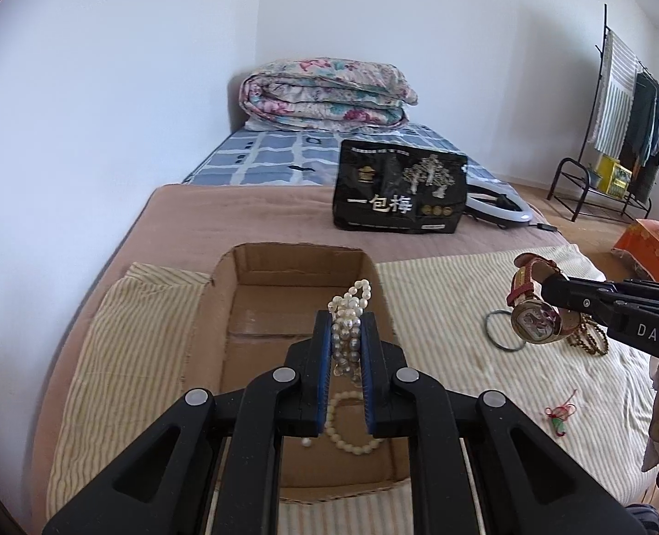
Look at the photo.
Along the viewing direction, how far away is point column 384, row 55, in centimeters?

Approximately 123.5cm.

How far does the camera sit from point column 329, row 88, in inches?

Approximately 38.5in.

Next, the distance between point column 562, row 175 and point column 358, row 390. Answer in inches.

Approximately 87.2in.

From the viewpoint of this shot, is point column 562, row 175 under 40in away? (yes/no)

No.

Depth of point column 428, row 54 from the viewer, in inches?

Approximately 47.9in.

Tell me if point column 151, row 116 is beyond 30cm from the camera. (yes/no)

Yes.

